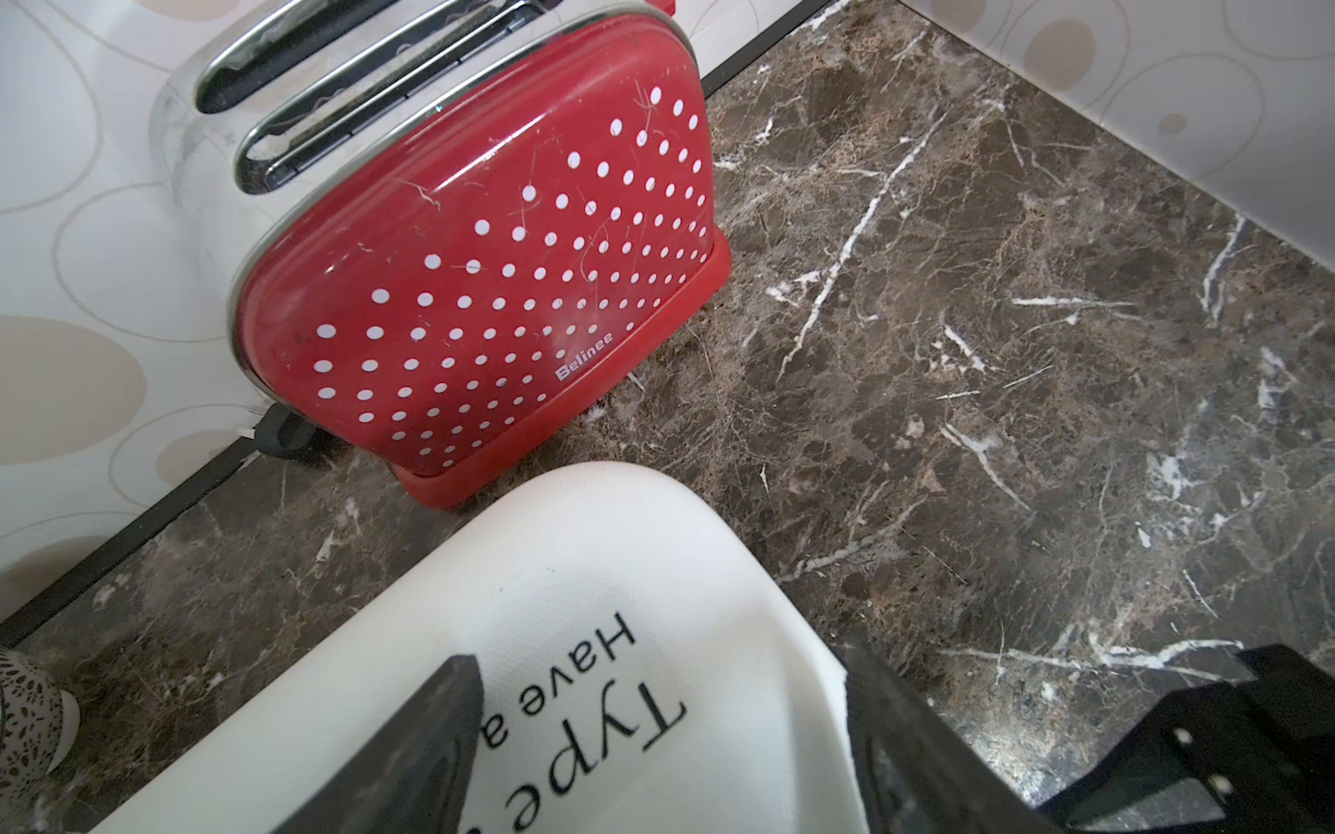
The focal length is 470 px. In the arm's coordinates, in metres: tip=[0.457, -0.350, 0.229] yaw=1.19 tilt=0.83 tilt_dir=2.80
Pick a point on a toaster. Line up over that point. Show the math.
Toaster: pixel (438, 175)
Spot straight below the gripper: (680, 627)
Error right in the picture ≈ -0.085 m
Error up in the picture ≈ 0.155 m
Picture right, in the arm's axes = (cos(yaw), sin(yaw)) = (cos(1.19), sin(1.19)) = (0.372, 0.928)
Picture up, in the arm's axes = (-sin(yaw), cos(yaw)) = (-0.928, 0.372)
Move = error right * picture right + error up * picture up = -0.085 * (0.372, 0.928) + 0.155 * (-0.928, 0.372) = (-0.175, -0.021) m
Goal = tip + move = (0.457, -0.350) + (-0.175, -0.021) = (0.282, -0.371) m
Length of the move = sqrt((-0.175)^2 + (-0.021)^2) = 0.176 m
Lined up before the move (within 0.02 m)? 0.176 >= 0.02, so no
